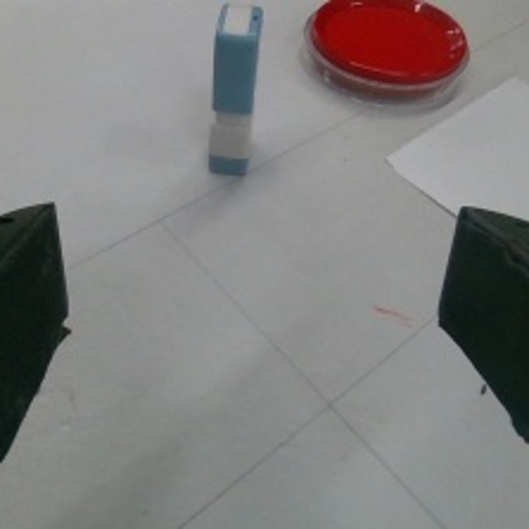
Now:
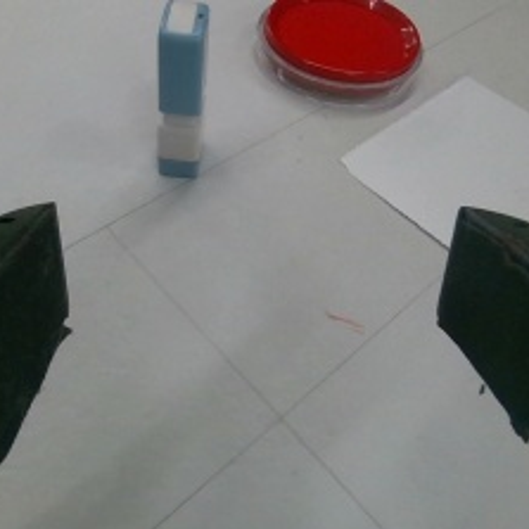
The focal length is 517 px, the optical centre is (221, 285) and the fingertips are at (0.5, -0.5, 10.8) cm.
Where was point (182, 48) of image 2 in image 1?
[237, 49]
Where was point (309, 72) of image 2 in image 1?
[356, 74]
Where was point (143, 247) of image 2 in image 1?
[195, 241]
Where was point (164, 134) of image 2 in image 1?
[217, 132]
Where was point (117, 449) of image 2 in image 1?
[171, 430]
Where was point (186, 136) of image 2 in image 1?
[237, 134]
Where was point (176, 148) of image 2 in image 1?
[228, 146]
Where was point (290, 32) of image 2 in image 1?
[336, 34]
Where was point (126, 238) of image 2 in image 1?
[179, 232]
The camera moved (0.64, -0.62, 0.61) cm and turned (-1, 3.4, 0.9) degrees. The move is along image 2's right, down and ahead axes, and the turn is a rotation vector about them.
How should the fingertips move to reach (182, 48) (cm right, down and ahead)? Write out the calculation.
In image 1: (237, 49)
Lens distortion: small
With the camera's turn undone = (237, 49) rotated by (1, -3.4, -0.9) degrees = (203, 38)
Shift in x = 203 - 182 = 21 px
Pixels from centre = 203 - 221 = -18 px
Depth = (focal length * move right - pixels from centre * move ahead) / shift = (517 * 0.64 - (-18) * 0.61) / 21 = (330.88 - (-10.98)) / 21 = 341.86 / 21 = 16.3 cm
Right of the camera = (x - centre x) * depth / focal length = (182 - 221) * 16.3 / 517 = -1.2 cm
Down from the camera = (y - centre y) * depth / focal length = (48 - 285) * 16.3 / 517 = -7.5 cm
Offset = (right, down, depth) - fingertips = (-1.2, -7.5, 16.3) - (0.5, -0.5, 10.8) = (-1.7, -7.0, 5.5) cm
Is that point where the fingertips would close? no
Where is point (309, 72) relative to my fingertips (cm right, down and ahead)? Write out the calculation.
In image 1: (356, 74)
Lens distortion: small
With the camera's turn undone = (356, 74) rotated by (1, -3.4, -0.9) degrees = (321, 64)
Shift in x = 321 - 309 = 12 px
Pixels from centre = 321 - 221 = 100 px
Depth = (focal length * move right - pixels from centre * move ahead) / shift = (517 * 0.64 - 100 * 0.61) / 12 = (330.88 - 61) / 12 = 269.88 / 12 = 22.5 cm
Right of the camera = (x - centre x) * depth / focal length = (309 - 221) * 22.5 / 517 = 3.8 cm
Down from the camera = (y - centre y) * depth / focal length = (72 - 285) * 22.5 / 517 = -9.3 cm
Offset = (right, down, depth) - fingertips = (3.8, -9.3, 22.5) - (0.5, -0.5, 10.8) = (3.3, -8.8, 11.7) cm
Is that point where the fingertips would close? no
